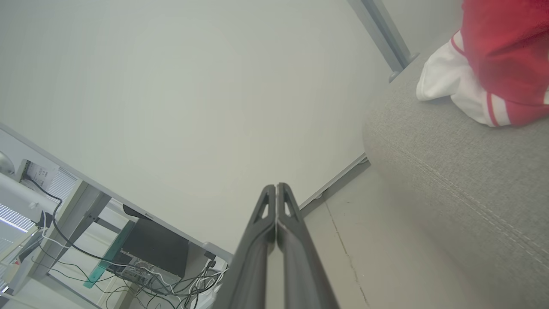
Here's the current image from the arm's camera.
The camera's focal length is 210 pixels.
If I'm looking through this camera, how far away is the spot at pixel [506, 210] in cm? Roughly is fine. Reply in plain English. The camera is 17 cm from the spot at pixel [506, 210].
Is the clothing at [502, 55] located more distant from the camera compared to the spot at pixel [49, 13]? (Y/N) N
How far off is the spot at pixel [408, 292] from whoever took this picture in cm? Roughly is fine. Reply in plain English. Around 45 cm.
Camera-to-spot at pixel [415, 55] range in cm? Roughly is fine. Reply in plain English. Somewhere near 63 cm.
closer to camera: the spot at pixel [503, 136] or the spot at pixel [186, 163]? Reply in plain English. Pretty sure it's the spot at pixel [503, 136].
